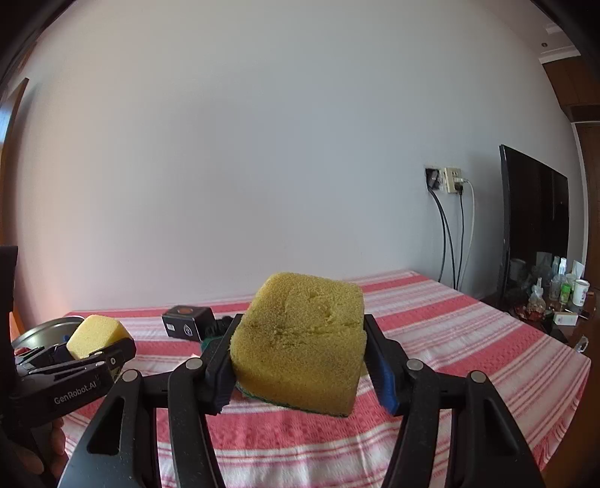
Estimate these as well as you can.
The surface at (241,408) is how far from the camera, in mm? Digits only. 206
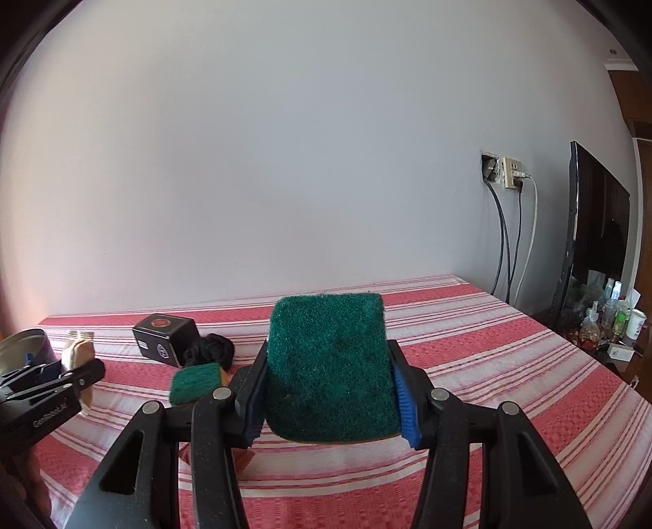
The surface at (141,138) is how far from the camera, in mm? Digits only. 318
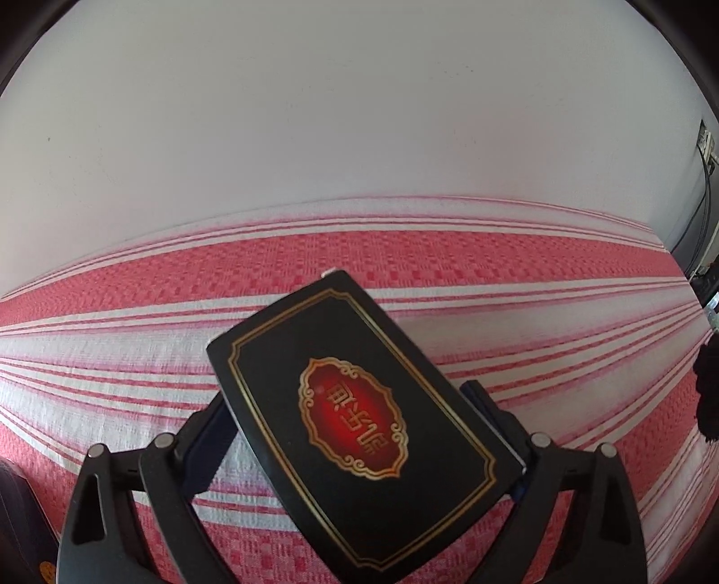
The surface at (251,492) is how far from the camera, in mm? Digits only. 90
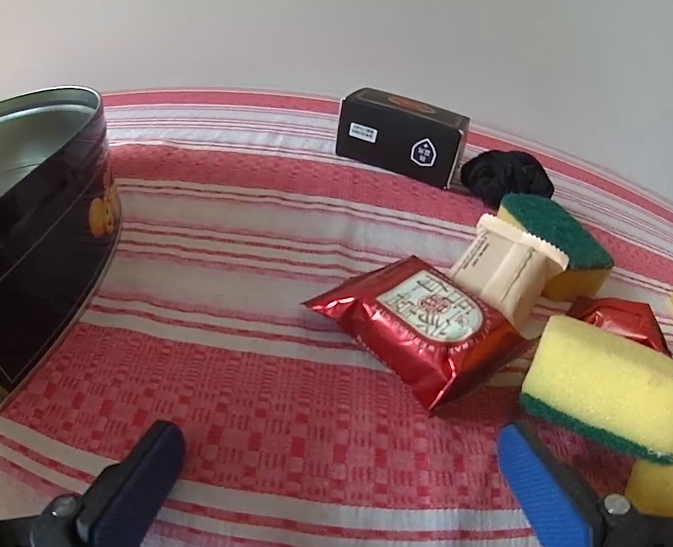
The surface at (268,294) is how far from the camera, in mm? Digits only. 160
